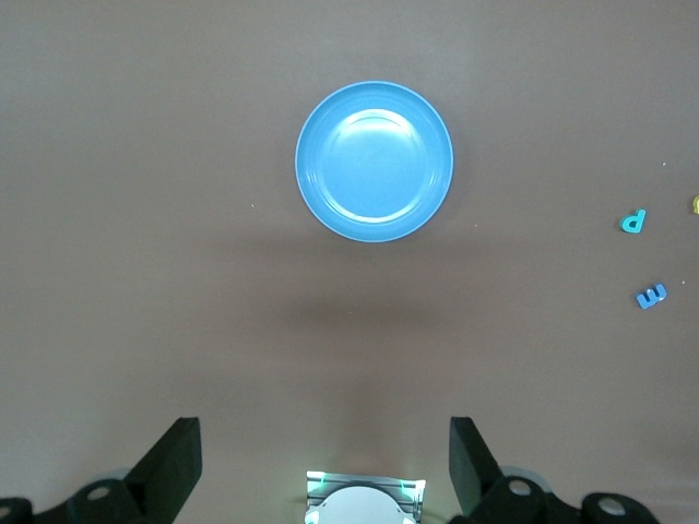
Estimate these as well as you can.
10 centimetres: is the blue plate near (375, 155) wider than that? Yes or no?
Yes.
